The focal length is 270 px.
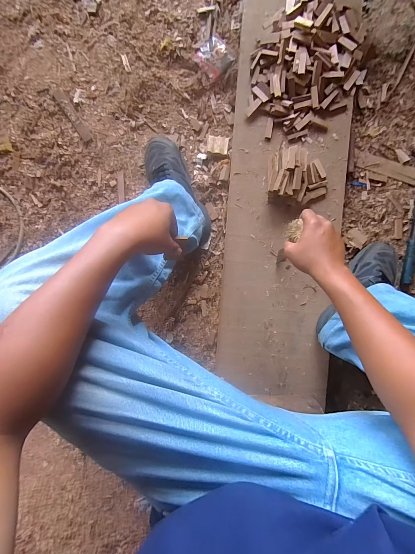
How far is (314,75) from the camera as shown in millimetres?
638

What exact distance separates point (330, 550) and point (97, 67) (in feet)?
3.64

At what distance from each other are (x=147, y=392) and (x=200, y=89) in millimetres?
791

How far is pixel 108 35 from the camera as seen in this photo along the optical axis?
2.579 feet

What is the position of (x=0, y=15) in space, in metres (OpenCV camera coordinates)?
(-0.617, -0.779, 0.795)

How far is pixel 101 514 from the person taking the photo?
2.496ft

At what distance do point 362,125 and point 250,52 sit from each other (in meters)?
0.34

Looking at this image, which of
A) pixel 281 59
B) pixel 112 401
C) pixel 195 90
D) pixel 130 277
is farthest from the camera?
pixel 195 90

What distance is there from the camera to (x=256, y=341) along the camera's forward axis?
0.67 metres

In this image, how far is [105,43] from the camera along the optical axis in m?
0.79

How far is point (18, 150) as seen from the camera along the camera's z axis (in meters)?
0.79

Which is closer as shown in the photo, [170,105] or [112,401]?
[112,401]

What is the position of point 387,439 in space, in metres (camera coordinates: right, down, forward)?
(0.236, 0.212, 0.349)

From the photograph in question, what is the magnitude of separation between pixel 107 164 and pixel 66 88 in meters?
0.25

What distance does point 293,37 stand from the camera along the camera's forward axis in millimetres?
637

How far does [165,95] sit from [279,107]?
1.088ft

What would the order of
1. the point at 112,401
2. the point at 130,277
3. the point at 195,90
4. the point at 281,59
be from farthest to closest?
1. the point at 195,90
2. the point at 281,59
3. the point at 130,277
4. the point at 112,401

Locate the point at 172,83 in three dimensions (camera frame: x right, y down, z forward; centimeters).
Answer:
(-9.9, -54.7, 75.6)

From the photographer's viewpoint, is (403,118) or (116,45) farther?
(116,45)

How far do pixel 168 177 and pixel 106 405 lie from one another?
517mm

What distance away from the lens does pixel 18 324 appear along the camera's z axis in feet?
0.82

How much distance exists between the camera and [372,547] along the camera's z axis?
0.22m

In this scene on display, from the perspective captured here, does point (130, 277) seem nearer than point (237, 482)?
No
